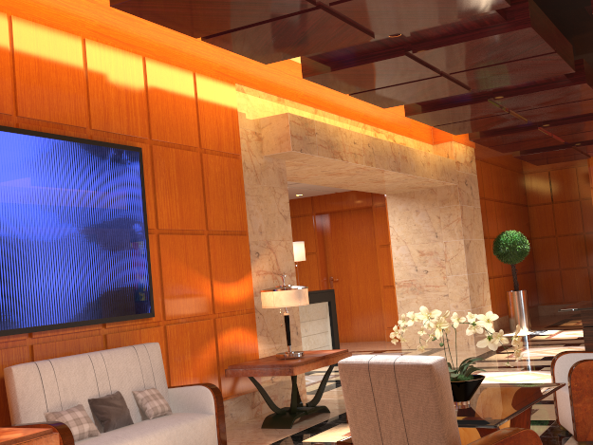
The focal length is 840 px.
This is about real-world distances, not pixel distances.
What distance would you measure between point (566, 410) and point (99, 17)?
480 centimetres

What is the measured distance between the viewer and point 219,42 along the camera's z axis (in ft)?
22.0

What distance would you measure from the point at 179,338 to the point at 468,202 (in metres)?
8.75

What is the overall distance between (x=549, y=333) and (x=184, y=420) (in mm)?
10816

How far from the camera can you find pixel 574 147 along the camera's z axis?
1562cm

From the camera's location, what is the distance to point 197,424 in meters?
6.26

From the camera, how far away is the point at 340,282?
17.4m

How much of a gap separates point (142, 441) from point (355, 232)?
38.9ft

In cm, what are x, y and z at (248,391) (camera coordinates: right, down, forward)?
(-49, 169, 840)

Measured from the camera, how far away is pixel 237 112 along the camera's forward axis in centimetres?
880

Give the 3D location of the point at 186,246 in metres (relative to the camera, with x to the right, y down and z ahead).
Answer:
(-1.01, 0.22, 7.68)

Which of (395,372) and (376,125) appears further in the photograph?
(376,125)

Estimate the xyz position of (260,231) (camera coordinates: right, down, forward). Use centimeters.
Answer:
(-39, 9, 904)

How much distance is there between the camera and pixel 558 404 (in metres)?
6.56

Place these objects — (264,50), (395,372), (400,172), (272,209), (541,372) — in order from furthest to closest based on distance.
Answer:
(400,172) > (541,372) > (272,209) > (264,50) > (395,372)

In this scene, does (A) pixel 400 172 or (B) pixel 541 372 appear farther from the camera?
(A) pixel 400 172

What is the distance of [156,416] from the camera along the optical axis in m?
6.22

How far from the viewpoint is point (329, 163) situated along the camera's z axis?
10420 millimetres

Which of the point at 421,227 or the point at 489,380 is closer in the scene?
the point at 489,380

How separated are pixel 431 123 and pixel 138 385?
646cm

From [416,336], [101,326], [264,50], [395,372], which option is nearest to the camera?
[395,372]

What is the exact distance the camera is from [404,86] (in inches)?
355

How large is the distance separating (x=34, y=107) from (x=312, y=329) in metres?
8.04
